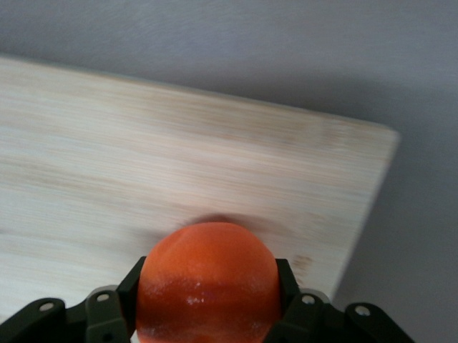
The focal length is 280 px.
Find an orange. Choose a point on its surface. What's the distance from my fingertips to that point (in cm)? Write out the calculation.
Where the fingertips would meet: pixel (213, 279), depth ≈ 16.4 cm
Orange: pixel (209, 285), depth ≈ 11.5 cm
Ahead = object depth - fingertip depth = 11.5 - 16.4 = -4.9 cm
Right of the fingertips ≈ 0.1 cm
Down from the fingertips ≈ -1.6 cm
Total distance = √(ahead² + right² + down²) = √((-4.9)² + 0.1² + (-1.6)²) = 5.2 cm
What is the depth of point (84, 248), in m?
0.18
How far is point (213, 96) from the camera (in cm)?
14.2
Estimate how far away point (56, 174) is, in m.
0.16
